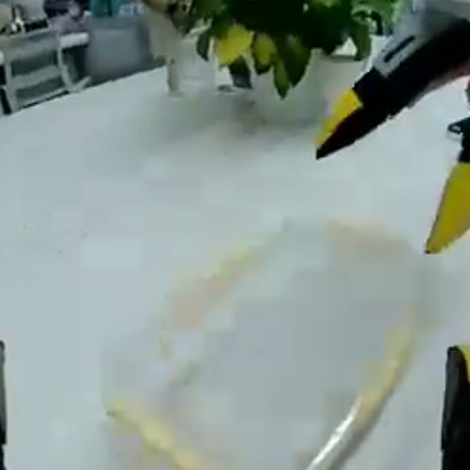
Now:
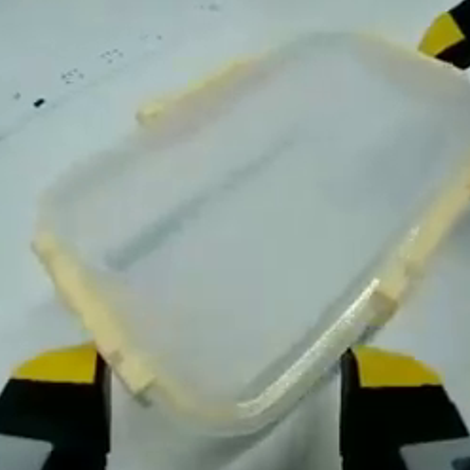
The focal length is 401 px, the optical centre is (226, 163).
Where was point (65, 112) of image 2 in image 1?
out of view
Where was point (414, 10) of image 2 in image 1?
[276, 193]
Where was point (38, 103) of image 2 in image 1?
out of view
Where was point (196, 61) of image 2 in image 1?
[57, 269]
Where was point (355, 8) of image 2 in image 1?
[216, 200]
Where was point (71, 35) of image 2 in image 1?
out of view
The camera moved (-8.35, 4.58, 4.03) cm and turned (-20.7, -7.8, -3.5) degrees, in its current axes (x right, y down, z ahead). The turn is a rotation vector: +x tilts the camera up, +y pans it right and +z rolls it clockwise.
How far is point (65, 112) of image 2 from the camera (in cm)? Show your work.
In image 1: out of view, so can't triangulate
Depth ≈ 29.2 cm
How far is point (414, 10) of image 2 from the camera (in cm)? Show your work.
In image 1: (276, 193)
Lens distortion: too large to triangulate
Depth ≈ 37.1 cm
